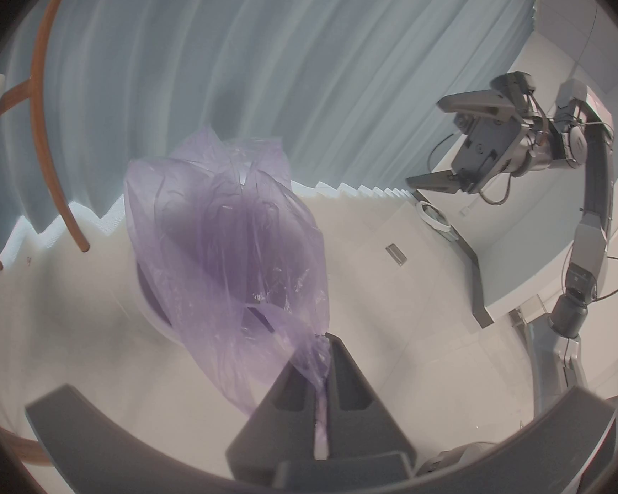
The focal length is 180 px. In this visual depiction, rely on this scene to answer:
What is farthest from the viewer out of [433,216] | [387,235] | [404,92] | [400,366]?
[433,216]

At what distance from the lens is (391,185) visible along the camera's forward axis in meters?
1.337

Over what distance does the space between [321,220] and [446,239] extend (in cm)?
140.4

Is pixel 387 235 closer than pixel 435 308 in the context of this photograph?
No

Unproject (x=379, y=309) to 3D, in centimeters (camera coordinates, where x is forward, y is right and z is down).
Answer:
(57.8, 23.5, 21.1)

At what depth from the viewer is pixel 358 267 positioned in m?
0.675

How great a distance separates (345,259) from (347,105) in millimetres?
574

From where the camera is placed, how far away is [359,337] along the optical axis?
475 millimetres

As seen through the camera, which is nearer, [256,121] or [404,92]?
[256,121]

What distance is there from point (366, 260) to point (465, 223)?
62.07 inches

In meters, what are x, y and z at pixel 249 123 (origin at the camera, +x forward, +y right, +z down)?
(0.411, -0.156, -0.320)

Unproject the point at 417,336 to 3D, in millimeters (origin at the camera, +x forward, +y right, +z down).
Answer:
(564, 389, 327)

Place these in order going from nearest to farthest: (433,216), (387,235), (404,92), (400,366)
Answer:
1. (400,366)
2. (404,92)
3. (387,235)
4. (433,216)

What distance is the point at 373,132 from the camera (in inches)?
28.81

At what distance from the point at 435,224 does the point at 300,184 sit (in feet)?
4.079

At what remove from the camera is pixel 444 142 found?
1.196 m

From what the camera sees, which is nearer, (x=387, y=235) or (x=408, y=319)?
(x=408, y=319)

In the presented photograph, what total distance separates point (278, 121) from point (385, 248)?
2.317 ft

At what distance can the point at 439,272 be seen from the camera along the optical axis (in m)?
0.956

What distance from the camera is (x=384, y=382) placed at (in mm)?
401

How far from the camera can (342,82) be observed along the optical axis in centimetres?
47.0

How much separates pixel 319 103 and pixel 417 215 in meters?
1.336

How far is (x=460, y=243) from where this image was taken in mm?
1548
